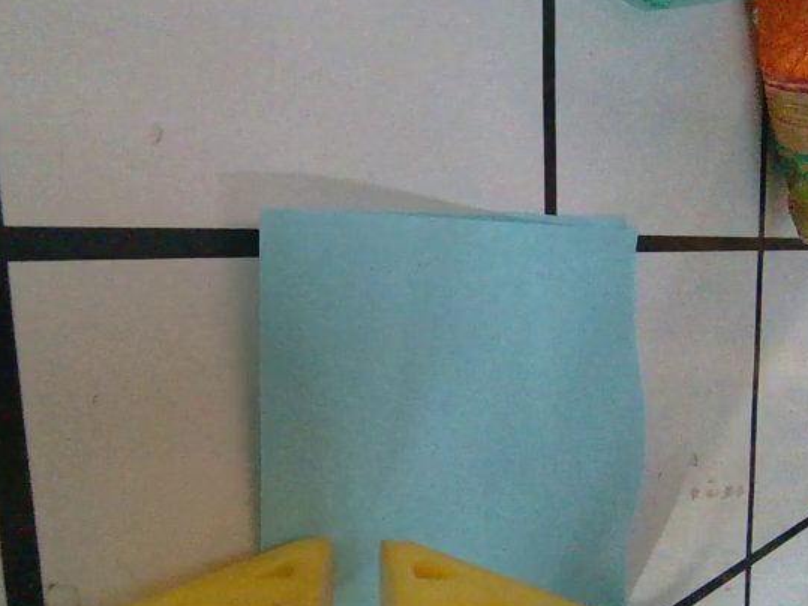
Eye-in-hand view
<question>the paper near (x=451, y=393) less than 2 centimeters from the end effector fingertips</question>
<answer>no</answer>
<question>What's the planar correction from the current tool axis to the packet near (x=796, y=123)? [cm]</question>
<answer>right: 12.2 centimeters; up: 5.7 centimeters</answer>
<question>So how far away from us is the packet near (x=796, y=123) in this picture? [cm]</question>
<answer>16.0 centimeters</answer>
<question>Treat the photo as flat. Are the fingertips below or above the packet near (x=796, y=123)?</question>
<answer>below</answer>
